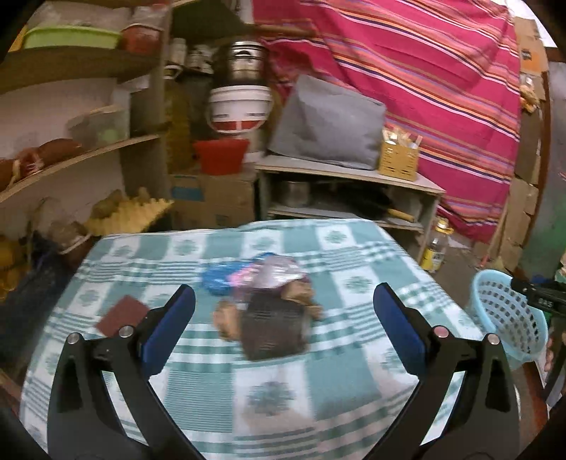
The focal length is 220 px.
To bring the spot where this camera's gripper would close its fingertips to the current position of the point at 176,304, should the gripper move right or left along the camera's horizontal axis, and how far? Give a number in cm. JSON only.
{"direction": "left", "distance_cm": 4.9}

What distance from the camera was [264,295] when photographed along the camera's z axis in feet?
0.870

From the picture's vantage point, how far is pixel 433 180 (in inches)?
40.84

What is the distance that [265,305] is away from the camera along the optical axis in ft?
0.796

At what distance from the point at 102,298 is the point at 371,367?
430 mm

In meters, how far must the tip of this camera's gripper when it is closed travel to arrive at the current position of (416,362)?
0.090

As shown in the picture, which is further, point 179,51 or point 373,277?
point 179,51

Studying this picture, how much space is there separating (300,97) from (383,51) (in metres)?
0.610

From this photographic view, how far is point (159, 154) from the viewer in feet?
2.287

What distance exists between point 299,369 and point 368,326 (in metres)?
0.117

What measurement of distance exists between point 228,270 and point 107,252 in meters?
0.326

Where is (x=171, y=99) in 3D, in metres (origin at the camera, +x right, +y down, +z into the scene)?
(-0.473, -0.530, 0.722)

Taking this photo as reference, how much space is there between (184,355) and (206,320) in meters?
0.064

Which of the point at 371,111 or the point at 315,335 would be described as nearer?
the point at 315,335

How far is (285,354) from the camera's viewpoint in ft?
0.713

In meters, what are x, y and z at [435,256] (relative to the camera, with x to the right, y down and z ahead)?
(0.857, 0.175, 1.004)

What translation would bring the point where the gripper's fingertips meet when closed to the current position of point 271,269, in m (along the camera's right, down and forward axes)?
(-0.016, 0.026, 0.164)

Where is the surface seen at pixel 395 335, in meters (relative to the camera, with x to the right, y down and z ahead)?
(0.050, 0.049, 0.080)

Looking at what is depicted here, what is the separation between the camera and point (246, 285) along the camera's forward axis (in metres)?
0.277

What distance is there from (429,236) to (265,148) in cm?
103.2

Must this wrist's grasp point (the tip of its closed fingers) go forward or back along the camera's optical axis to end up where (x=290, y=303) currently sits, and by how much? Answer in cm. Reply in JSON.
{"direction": "forward", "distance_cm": 11.6}

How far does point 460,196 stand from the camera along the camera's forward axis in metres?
1.045

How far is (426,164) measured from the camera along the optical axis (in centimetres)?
100.2

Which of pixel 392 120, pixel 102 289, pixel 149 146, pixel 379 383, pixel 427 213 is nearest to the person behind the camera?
pixel 379 383

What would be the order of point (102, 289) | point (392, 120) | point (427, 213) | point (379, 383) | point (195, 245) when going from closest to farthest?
point (379, 383) → point (102, 289) → point (195, 245) → point (427, 213) → point (392, 120)

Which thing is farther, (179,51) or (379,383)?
(179,51)

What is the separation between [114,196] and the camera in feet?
2.184
